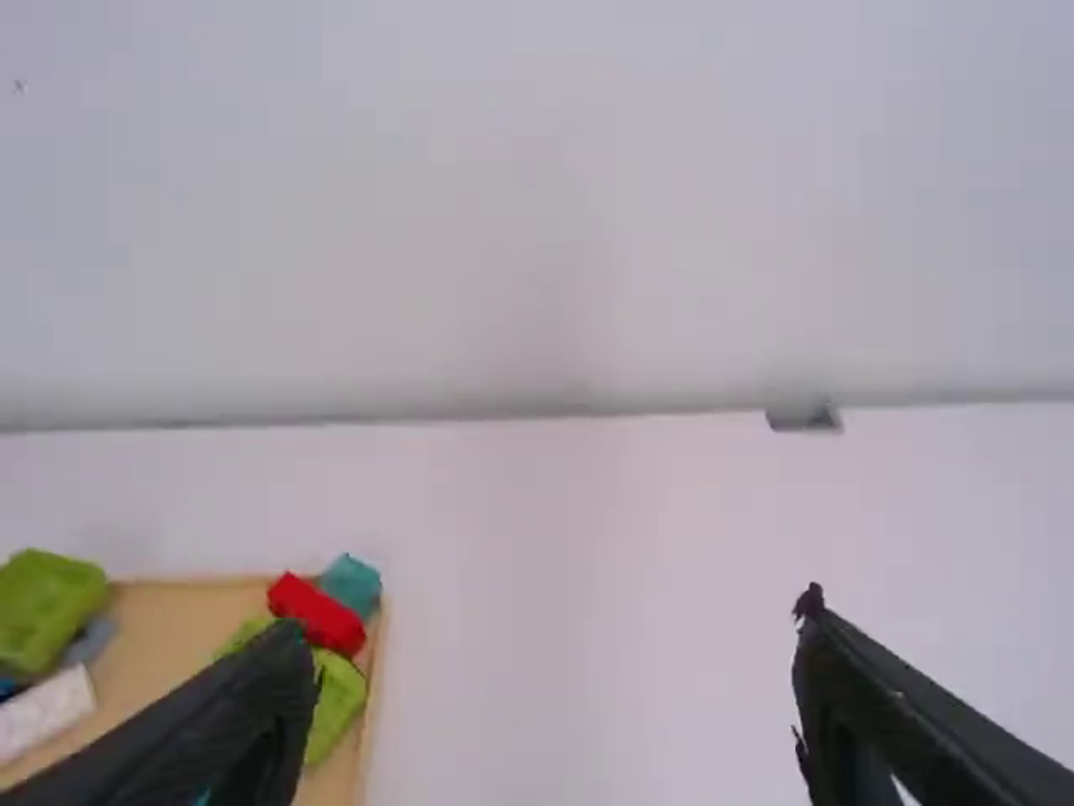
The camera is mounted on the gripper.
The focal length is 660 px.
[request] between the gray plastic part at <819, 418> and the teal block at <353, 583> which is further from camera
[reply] gray plastic part
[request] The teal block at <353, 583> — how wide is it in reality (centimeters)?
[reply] 4.0
